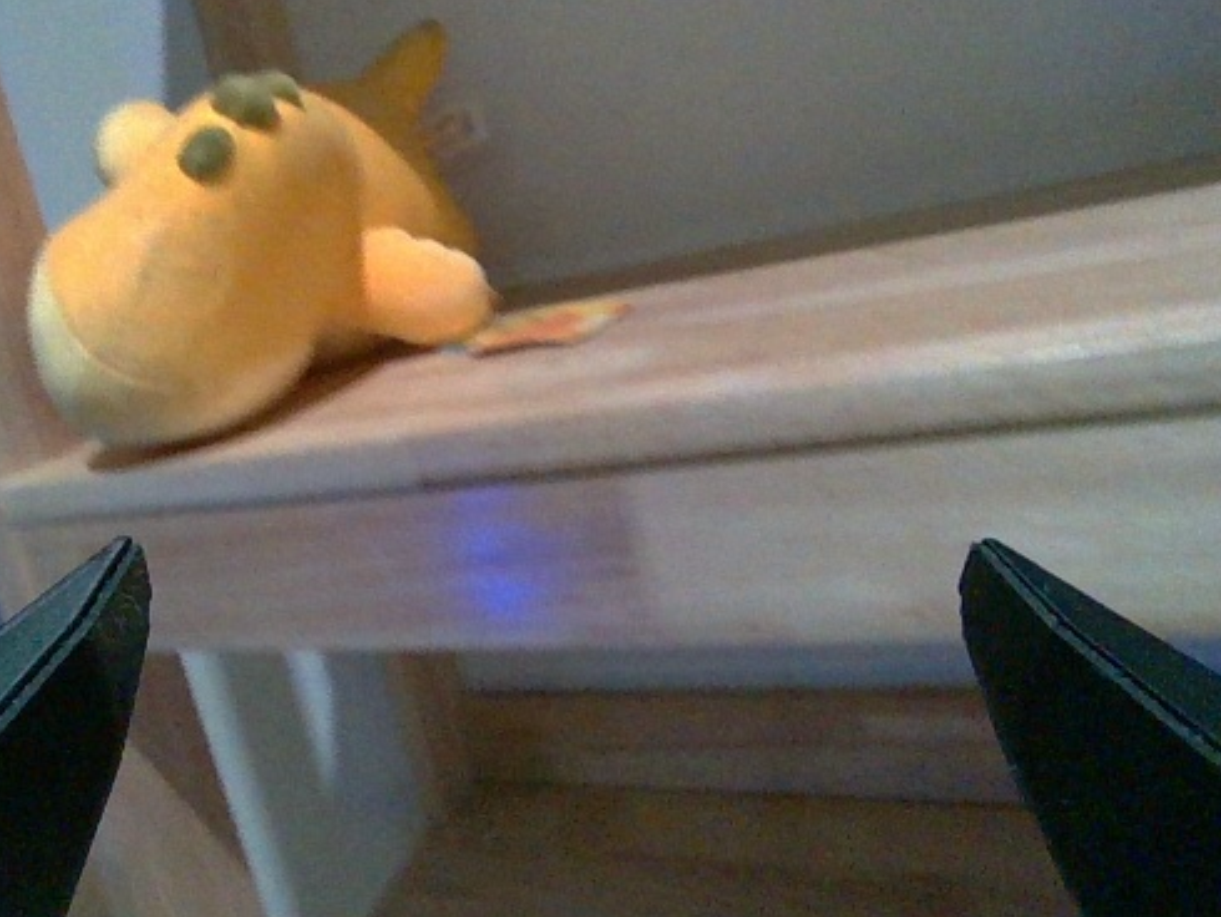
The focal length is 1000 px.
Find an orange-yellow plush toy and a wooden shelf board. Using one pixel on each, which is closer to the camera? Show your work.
Orange-yellow plush toy: pixel (247, 257), depth ≈ 34.9 cm
Wooden shelf board: pixel (840, 394), depth ≈ 25.4 cm
Compare the depths: 25.4 < 34.9
Closer: wooden shelf board
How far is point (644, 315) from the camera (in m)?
0.397
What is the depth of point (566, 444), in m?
0.288
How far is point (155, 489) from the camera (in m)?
0.354
